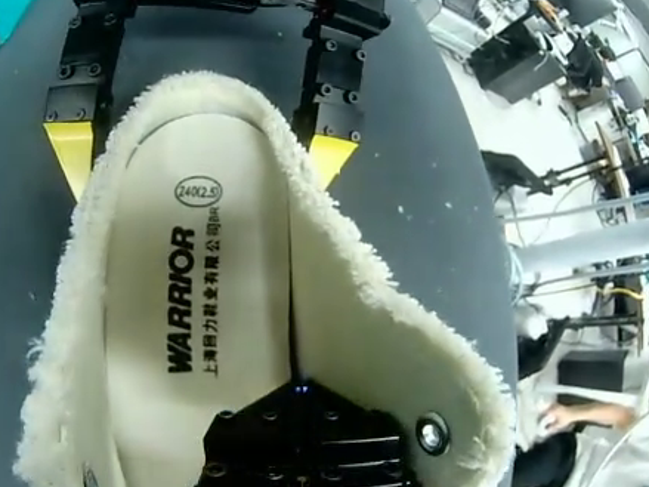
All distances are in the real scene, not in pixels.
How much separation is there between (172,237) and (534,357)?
1.014m

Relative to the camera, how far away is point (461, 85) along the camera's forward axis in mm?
1676

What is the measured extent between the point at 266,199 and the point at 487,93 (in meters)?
2.342

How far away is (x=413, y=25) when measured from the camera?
0.258m

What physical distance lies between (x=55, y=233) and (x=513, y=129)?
8.196ft

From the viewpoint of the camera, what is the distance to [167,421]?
0.084 metres

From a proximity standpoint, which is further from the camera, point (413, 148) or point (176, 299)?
point (413, 148)

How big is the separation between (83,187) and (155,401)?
0.253ft

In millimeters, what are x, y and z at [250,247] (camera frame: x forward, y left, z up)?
(106, 25, -1)

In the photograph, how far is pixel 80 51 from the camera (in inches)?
2.66

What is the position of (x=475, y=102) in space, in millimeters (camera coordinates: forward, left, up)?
(1686, -965, 910)

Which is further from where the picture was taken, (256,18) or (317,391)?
(256,18)

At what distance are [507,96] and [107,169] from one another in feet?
7.952

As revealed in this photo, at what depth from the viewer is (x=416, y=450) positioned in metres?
0.063

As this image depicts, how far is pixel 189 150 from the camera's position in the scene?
0.338 ft

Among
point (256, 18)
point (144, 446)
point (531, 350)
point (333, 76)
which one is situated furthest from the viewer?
point (531, 350)

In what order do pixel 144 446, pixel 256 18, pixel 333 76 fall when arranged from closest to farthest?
pixel 144 446 < pixel 333 76 < pixel 256 18

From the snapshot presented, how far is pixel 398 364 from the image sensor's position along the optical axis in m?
0.070

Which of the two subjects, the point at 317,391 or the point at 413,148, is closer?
the point at 317,391

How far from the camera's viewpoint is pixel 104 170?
78mm

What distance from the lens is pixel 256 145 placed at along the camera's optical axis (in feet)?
0.365

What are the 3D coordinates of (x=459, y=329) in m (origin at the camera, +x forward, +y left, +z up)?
(0.183, -0.087, -0.053)
